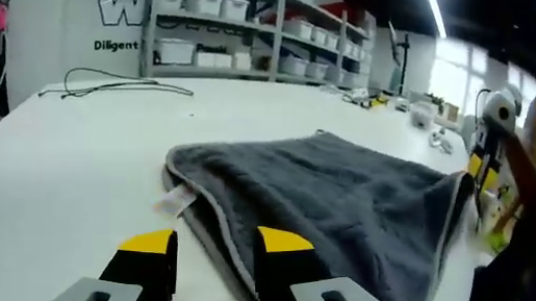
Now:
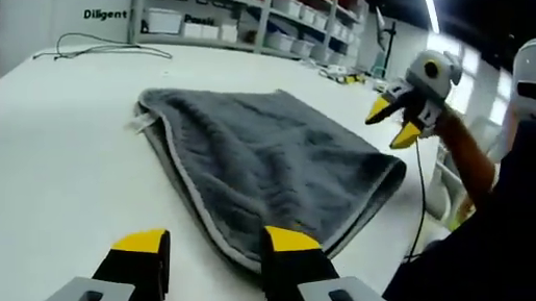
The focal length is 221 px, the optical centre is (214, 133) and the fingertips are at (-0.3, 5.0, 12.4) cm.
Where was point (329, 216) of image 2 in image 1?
[414, 298]
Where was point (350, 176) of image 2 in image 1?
[421, 236]
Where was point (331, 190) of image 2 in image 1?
[410, 263]
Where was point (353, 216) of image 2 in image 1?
[432, 285]
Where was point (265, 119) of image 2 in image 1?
[323, 177]
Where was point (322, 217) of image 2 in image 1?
out of view
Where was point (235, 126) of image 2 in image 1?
[295, 196]
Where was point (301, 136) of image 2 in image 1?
[369, 199]
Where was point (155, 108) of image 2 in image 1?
[193, 180]
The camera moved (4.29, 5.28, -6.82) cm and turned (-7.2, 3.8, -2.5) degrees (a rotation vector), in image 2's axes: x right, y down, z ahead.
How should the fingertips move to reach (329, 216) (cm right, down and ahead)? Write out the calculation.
In image 1: (414, 298)
Lens distortion: too large to triangulate
Depth ≈ 17.0 cm
Right of the camera ≈ 10.3 cm
Down from the camera ≈ 7.4 cm
Offset = (right, down, depth) − fingertips = (10.3, 7.4, 17.0) − (-0.3, 5.0, 12.4) = (10.6, 2.4, 4.6) cm
If I closed now, would that point be between the fingertips? no
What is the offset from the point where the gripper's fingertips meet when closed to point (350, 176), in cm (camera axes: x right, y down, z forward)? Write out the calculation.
In image 1: (421, 236)
Lens distortion: too large to triangulate
Depth ≈ 24.0 cm
Right of the camera ≈ 17.3 cm
Down from the camera ≈ 5.4 cm
Offset = (right, down, depth) − fingertips = (17.3, 5.4, 24.0) − (-0.3, 5.0, 12.4) = (17.6, 0.4, 11.6) cm
If I closed now, would that point be between the fingertips? no
